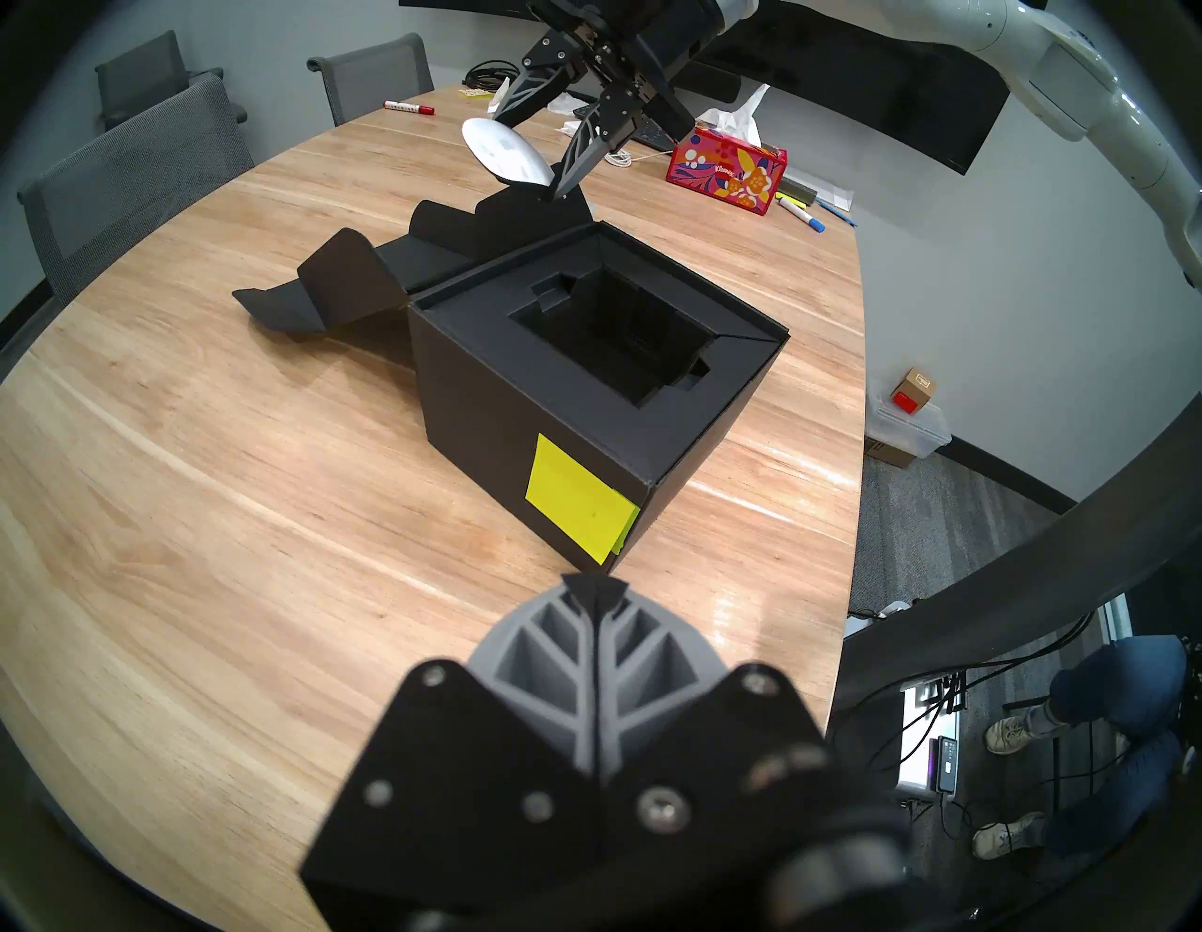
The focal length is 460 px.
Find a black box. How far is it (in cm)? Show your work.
Pixel: (586, 341)
Endpoints: (473, 480), (661, 254)
Span in the image = √((661 - 473)² + (480 - 254)²) = 294 px
Actual span ≈ 26.6 cm
Depth = focal length · actual span / span in the image = 460 · 26.6 / 294 = 41.6 cm
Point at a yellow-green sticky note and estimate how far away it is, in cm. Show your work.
Pixel: (582, 506)
Endpoints: (531, 469), (624, 540)
Span in the image = √((624 - 531)² + (540 - 469)²) = 117 px
Actual span ≈ 8.4 cm
Depth = focal length · actual span / span in the image = 460 · 8.4 / 117 = 33.0 cm
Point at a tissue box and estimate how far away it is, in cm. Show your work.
Pixel: (740, 173)
Endpoints: (716, 198), (737, 138)
Span in the image = √((737 - 716)² + (198 - 138)²) = 64 px
Actual span ≈ 12.2 cm
Depth = focal length · actual span / span in the image = 460 · 12.2 / 64 = 87.7 cm
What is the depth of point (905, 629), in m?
0.638
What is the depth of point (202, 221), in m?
0.574
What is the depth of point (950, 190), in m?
1.093
